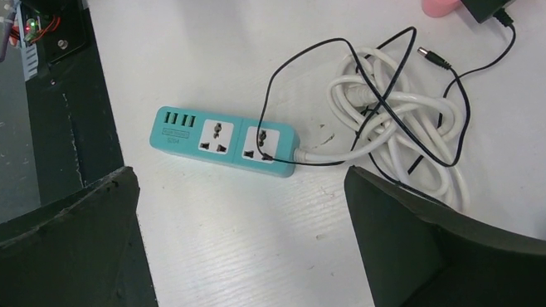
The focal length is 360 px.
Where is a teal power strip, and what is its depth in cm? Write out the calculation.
Position in the image: (207, 137)
Edges: (219, 163), (229, 115)
Span in the image = sqrt((229 - 219)^2 + (163 - 115)^2) = 49 px
True span ≈ 5.1 cm
Distance from the camera = focal length * true span / span in the image = 360 * 5.1 / 49 = 37.5 cm
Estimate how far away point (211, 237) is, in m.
0.380
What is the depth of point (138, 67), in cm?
46.3
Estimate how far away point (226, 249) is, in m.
0.372
